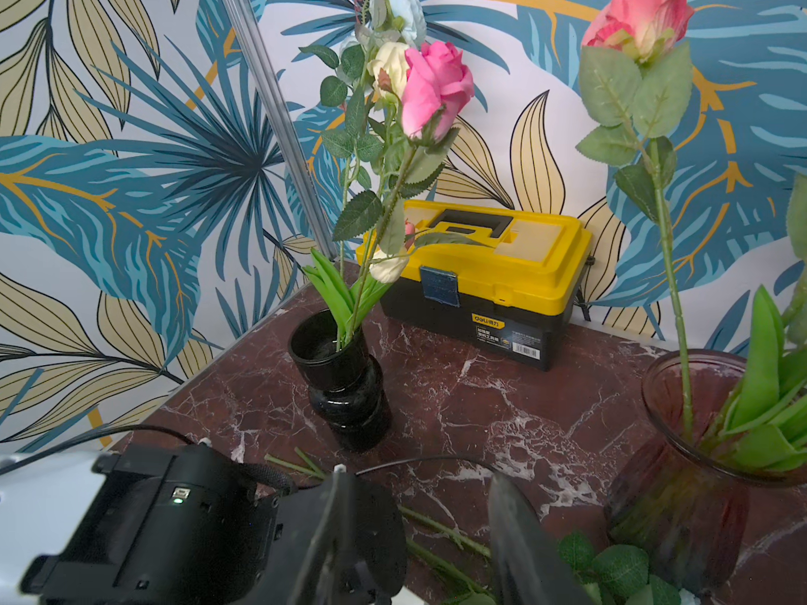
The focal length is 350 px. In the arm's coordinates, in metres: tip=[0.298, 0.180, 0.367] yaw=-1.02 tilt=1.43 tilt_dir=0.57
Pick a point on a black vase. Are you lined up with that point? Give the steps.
Black vase: at (345, 376)
Spot straight below the gripper: below the image
Offset right in the image ≈ -0.122 m
Offset up in the image ≈ 0.241 m
Image right, in the arm's axes = (cos(yaw), sin(yaw)) = (cos(-1.02), sin(-1.02)) = (0.523, -0.852)
Image up, in the arm's axes = (-sin(yaw), cos(yaw)) = (0.852, 0.523)
Move = offset right · image right + offset up · image up = -0.122 · (0.523, -0.852) + 0.241 · (0.852, 0.523) = (0.142, 0.230) m
Target = tip + move = (0.298, 0.180) + (0.142, 0.230) = (0.440, 0.410) m
Distance to move = √(0.142² + 0.230²) = 0.270 m
Lined up (within 0.02 m)? 0.270 ≥ 0.02, so no
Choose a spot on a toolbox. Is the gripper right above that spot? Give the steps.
Toolbox: at (492, 295)
Spot straight below the gripper: below the image
Offset right in the image ≈ 0.074 m
Offset up in the image ≈ 0.352 m
Image right, in the arm's axes = (cos(yaw), sin(yaw)) = (cos(-1.02), sin(-1.02)) = (0.523, -0.852)
Image up, in the arm's axes = (-sin(yaw), cos(yaw)) = (0.852, 0.523)
Move = offset right · image right + offset up · image up = 0.074 · (0.523, -0.852) + 0.352 · (0.852, 0.523) = (0.339, 0.121) m
Target = tip + move = (0.298, 0.180) + (0.339, 0.121) = (0.637, 0.301) m
Distance to move = √(0.339² + 0.121²) = 0.360 m
Lined up (within 0.02 m)? 0.360 ≥ 0.02, so no
